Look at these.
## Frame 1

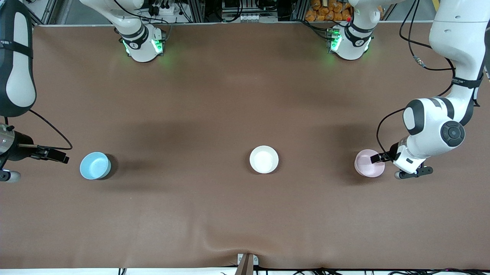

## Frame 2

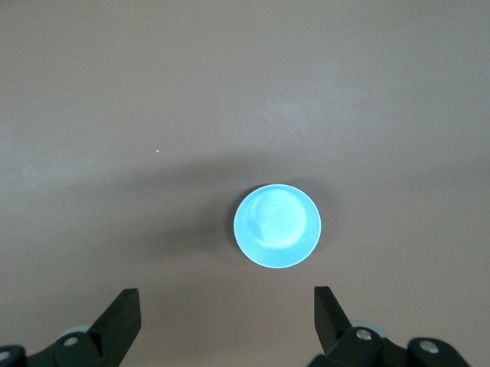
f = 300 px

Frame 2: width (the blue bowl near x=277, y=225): 12.3 cm
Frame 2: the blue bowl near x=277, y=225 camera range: 45.0 cm
